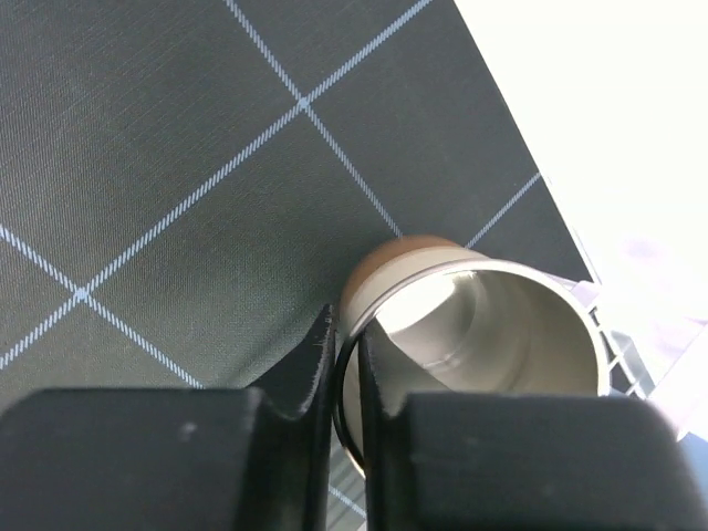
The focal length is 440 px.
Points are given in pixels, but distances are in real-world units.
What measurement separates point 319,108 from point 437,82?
0.192ft

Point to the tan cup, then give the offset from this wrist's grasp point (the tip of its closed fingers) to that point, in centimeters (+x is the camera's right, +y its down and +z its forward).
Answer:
(487,321), offset (5.8, 0.4, 2.9)

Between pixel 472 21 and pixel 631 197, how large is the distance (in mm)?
116

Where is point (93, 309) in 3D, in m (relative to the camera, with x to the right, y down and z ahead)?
(-0.095, 0.015, 0.156)

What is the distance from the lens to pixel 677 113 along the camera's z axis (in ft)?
0.551

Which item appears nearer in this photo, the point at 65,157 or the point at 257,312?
the point at 65,157

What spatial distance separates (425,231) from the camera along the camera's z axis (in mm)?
209

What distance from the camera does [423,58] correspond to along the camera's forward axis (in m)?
0.190

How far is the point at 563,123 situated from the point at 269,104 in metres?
0.143

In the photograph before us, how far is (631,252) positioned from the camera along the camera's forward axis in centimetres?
24.6

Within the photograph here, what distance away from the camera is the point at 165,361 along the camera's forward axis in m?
0.170

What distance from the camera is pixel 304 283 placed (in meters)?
0.188

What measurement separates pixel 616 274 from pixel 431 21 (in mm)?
189

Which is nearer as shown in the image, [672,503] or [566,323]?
[672,503]

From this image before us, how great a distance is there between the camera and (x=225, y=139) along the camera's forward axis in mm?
163

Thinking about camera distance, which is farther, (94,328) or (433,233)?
(433,233)

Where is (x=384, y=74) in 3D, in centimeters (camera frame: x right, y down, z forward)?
(1.2, -8.2, 18.4)

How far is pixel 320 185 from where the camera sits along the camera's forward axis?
18.2cm
